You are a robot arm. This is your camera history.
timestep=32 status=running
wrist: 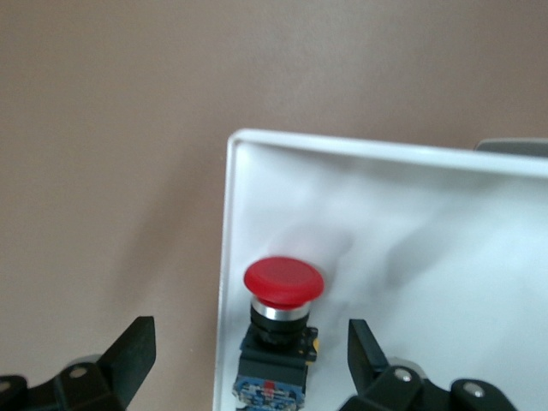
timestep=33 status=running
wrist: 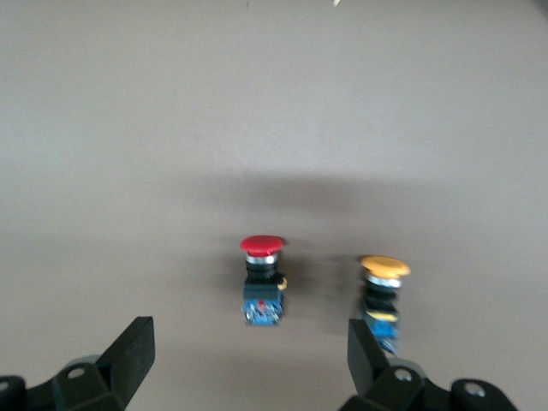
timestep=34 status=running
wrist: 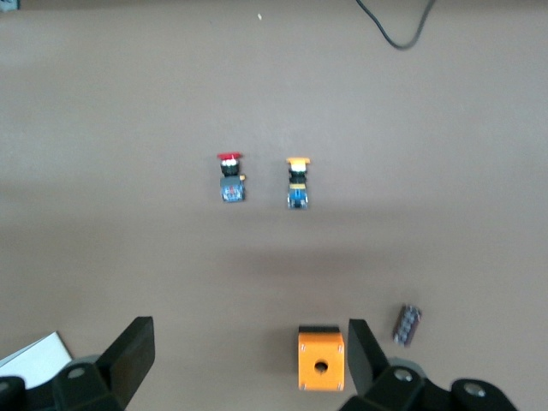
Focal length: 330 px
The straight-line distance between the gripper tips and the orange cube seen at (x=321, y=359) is 16.3 inches.
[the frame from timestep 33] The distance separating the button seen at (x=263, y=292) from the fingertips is 5.3 inches.
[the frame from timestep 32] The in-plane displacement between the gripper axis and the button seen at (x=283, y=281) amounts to 0.6 inches right and 1.0 inches up.
